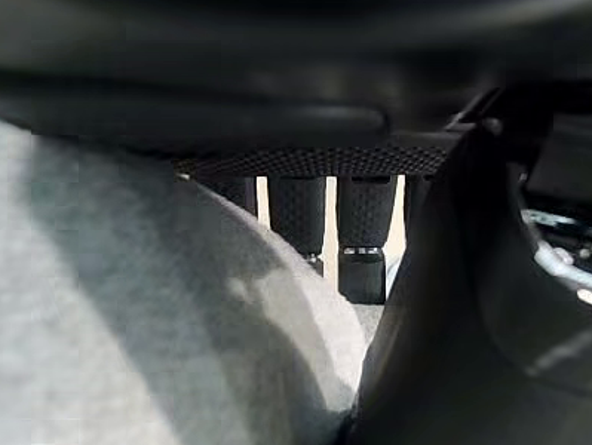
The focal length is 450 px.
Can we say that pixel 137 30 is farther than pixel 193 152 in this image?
No

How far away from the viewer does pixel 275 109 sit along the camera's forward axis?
58 millimetres

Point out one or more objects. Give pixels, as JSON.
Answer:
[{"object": "grey cloth", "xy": [64, 370]}]

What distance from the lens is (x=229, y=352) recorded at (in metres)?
0.061

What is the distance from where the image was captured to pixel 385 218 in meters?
0.133

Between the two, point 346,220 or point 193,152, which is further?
point 346,220

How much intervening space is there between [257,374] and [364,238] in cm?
8.4

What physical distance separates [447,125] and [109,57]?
0.046m

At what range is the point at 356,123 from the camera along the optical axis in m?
0.060

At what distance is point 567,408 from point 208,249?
0.052 meters

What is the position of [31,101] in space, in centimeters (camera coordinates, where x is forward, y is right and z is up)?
(5.9, -3.2, 1.5)

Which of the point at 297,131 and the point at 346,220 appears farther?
the point at 346,220

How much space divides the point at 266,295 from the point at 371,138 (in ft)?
0.097

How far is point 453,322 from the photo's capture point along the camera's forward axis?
5.2 centimetres

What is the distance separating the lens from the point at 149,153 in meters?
0.075

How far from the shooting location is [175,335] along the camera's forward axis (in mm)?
57

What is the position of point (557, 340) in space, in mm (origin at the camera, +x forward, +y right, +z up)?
(47, 29, -13)

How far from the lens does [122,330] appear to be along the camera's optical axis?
5.3 centimetres
